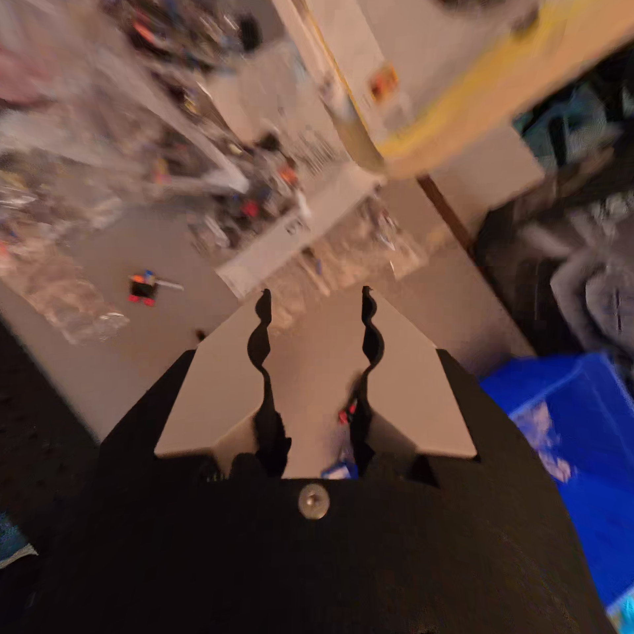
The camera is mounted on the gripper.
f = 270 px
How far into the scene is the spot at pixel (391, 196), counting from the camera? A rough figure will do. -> 36 centimeters
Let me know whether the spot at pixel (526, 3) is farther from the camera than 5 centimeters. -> Yes
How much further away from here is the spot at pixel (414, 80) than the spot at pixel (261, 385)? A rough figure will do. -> 7 centimeters
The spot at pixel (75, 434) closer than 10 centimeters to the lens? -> No
